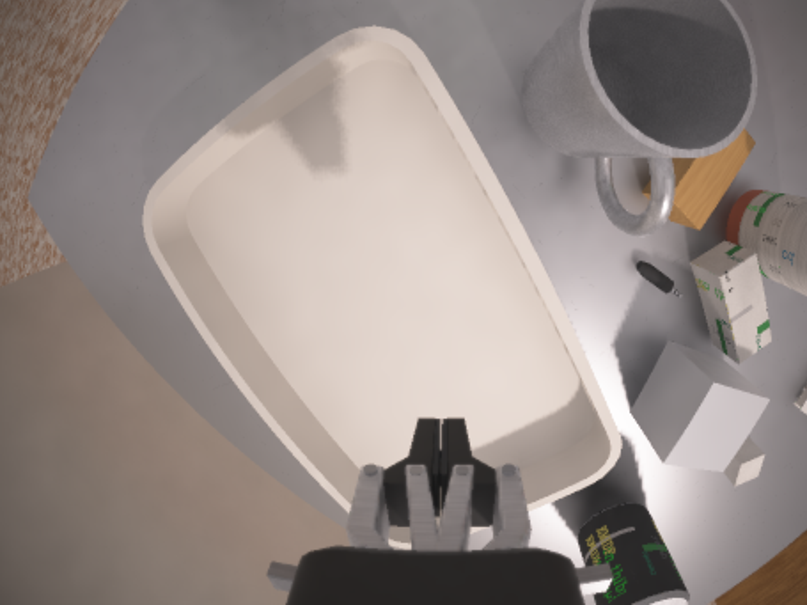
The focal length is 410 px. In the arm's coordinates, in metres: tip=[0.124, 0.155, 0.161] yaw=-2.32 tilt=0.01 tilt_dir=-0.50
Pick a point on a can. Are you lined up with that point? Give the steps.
Can: pixel (632, 557)
Where the gripper would land: (445, 336)
Error right in the image ≈ 0.146 m
Error up in the image ≈ -0.172 m
Image right, in the arm's axes = (cos(yaw), sin(yaw)) = (cos(-2.32), sin(-2.32)) = (-0.681, -0.732)
Image up, in the arm's axes = (-sin(yaw), cos(yaw)) = (0.732, -0.681)
Move = error right × image right + error up × image up = 0.146 × (-0.681, -0.732) + (-0.172) × (0.732, -0.681) = (-0.225, 0.010) m
Goal = tip + move = (0.124, 0.155) + (-0.225, 0.010) = (-0.101, 0.165) m
Distance to move = √((-0.225)² + 0.010²) = 0.225 m
Lined up (within 0.02 m)? 0.225 ≥ 0.02, so no
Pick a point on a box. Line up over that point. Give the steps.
Box: pixel (733, 300)
Where the gripper would land: (445, 336)
Error right in the image ≈ 0.184 m
Error up in the image ≈ 0.034 m
Image right, in the arm's axes = (cos(yaw), sin(yaw)) = (cos(-2.32), sin(-2.32)) = (-0.681, -0.732)
Image up, in the arm's axes = (-sin(yaw), cos(yaw)) = (0.732, -0.681)
Move = error right × image right + error up × image up = 0.184 × (-0.681, -0.732) + 0.034 × (0.732, -0.681) = (-0.100, -0.158) m
Goal = tip + move = (0.124, 0.155) + (-0.100, -0.158) = (0.024, -0.003) m
Distance to move = √((-0.100)² + (-0.158)²) = 0.187 m
Lined up before moving (within 0.02 m)? 0.187 ≥ 0.02, so no
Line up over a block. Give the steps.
Block: pixel (696, 408)
Where the gripper would land: (445, 336)
Error right in the image ≈ 0.154 m
Error up in the image ≈ -0.028 m
Image right, in the arm's axes = (cos(yaw), sin(yaw)) = (cos(-2.32), sin(-2.32)) = (-0.681, -0.732)
Image up, in the arm's axes = (-sin(yaw), cos(yaw)) = (0.732, -0.681)
Move = error right × image right + error up × image up = 0.154 × (-0.681, -0.732) + (-0.028) × (0.732, -0.681) = (-0.125, -0.094) m
Goal = tip + move = (0.124, 0.155) + (-0.125, -0.094) = (-0.001, 0.061) m
Distance to move = √((-0.125)² + (-0.094)²) = 0.156 m
Lined up before moving (within 0.02 m)? 0.156 ≥ 0.02, so no
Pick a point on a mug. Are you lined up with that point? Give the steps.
Mug: pixel (651, 77)
Where the gripper would land: (445, 336)
Error right in the image ≈ 0.116 m
Error up in the image ≈ 0.163 m
Image right, in the arm's axes = (cos(yaw), sin(yaw)) = (cos(-2.32), sin(-2.32)) = (-0.681, -0.732)
Image up, in the arm's axes = (-sin(yaw), cos(yaw)) = (0.732, -0.681)
Move = error right × image right + error up × image up = 0.116 × (-0.681, -0.732) + 0.163 × (0.732, -0.681) = (0.040, -0.196) m
Goal = tip + move = (0.124, 0.155) + (0.040, -0.196) = (0.164, -0.041) m
Distance to move = √(0.040² + (-0.196)²) = 0.200 m
Lined up (within 0.02 m)? 0.200 ≥ 0.02, so no
